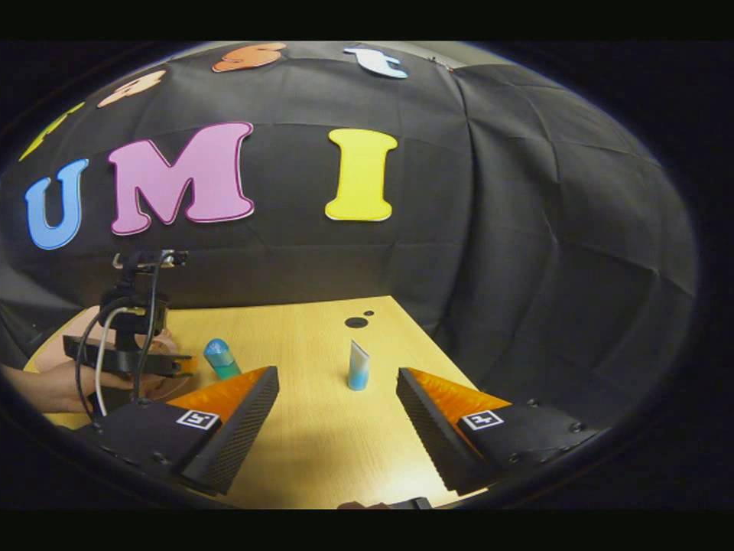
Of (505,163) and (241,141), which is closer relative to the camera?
(241,141)

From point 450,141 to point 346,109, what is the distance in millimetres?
341

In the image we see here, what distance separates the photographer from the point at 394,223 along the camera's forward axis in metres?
0.662

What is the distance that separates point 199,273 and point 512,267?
89.7 centimetres

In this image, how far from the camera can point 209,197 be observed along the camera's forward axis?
0.438 metres

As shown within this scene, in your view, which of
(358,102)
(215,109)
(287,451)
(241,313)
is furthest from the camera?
(241,313)

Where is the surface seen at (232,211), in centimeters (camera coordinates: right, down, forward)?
(-29.9, -16.9, 47.7)

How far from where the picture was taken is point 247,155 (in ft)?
1.440

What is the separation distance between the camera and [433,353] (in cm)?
49.8

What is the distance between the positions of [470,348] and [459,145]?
2.579 ft

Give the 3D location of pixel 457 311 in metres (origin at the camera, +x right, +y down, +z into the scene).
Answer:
(0.333, 0.143, 0.840)

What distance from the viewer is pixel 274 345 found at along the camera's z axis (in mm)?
491

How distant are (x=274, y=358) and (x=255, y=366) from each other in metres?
0.047

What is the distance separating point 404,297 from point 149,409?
780 millimetres

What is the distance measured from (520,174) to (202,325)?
1.060 meters

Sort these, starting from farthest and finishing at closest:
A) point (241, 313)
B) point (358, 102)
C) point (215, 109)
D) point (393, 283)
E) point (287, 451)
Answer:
point (393, 283), point (241, 313), point (358, 102), point (215, 109), point (287, 451)

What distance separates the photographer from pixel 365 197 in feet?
1.945

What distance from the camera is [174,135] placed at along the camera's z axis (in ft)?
1.109

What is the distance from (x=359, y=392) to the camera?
1.263 feet

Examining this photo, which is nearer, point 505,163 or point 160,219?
point 160,219

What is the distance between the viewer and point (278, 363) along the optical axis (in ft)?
1.435

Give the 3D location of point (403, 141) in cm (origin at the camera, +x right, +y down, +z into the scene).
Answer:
(11.2, -41.0, 57.1)
